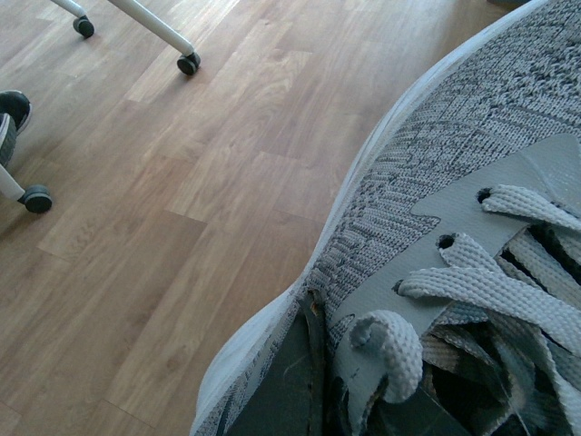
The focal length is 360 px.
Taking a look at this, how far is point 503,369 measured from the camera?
0.069 meters

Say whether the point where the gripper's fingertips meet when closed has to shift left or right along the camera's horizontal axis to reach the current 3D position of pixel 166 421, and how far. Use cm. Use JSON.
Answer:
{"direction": "left", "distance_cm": 19.2}

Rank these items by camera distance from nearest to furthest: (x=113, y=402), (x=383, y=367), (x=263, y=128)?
(x=383, y=367) → (x=113, y=402) → (x=263, y=128)

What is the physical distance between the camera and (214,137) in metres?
0.907

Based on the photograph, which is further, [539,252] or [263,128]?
[263,128]

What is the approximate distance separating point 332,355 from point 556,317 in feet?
0.151

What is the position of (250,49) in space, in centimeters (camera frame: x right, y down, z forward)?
(-10.8, -46.7, 96.8)

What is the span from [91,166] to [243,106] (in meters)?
0.384

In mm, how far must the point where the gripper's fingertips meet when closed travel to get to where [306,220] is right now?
560

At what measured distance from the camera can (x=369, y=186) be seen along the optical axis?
10.2 centimetres

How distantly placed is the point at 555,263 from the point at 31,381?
0.764 meters

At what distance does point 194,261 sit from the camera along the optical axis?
2.177 ft

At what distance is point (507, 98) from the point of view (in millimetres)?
97

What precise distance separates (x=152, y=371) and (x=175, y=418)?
84 millimetres

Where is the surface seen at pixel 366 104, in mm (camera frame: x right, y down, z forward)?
(166, -260, 788)

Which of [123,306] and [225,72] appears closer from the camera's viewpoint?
[123,306]

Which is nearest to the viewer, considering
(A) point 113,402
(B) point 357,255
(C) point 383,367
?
(C) point 383,367

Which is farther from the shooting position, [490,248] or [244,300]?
[244,300]

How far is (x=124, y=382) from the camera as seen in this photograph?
0.575 m

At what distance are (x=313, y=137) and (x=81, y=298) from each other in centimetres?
55.1

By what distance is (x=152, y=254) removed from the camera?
0.689 m

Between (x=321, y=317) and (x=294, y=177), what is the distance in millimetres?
642

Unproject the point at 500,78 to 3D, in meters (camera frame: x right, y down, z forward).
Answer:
(0.059, -0.041, 0.101)

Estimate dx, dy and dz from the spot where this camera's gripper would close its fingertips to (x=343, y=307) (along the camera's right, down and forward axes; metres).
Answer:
(0.002, -0.003, -0.025)

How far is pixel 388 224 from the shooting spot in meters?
0.088

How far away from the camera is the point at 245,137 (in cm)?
79.6

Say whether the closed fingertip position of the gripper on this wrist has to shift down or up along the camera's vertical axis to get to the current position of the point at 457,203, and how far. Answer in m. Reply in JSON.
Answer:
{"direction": "up", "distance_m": 0.026}
